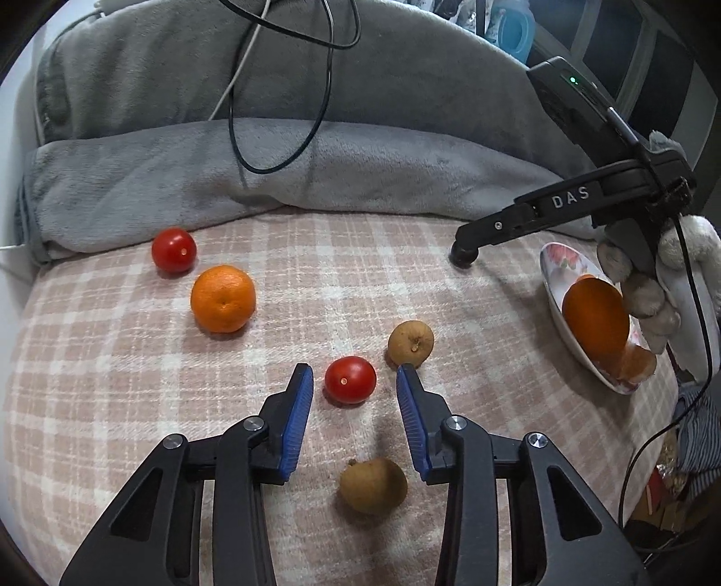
How much distance separates the camera from the surface at (x=150, y=231)? 6.4in
What's farther from the viewpoint: the surface at (x=467, y=232) or the surface at (x=510, y=96)? the surface at (x=510, y=96)
Which one is farther, camera-wise: the surface at (x=317, y=392) or the surface at (x=442, y=224)? the surface at (x=442, y=224)
Need the farther of the surface at (x=566, y=451) and the surface at (x=316, y=494) from the camera. the surface at (x=566, y=451)
Let me check the distance from the surface at (x=510, y=96) to the surface at (x=317, y=392). 13.4in
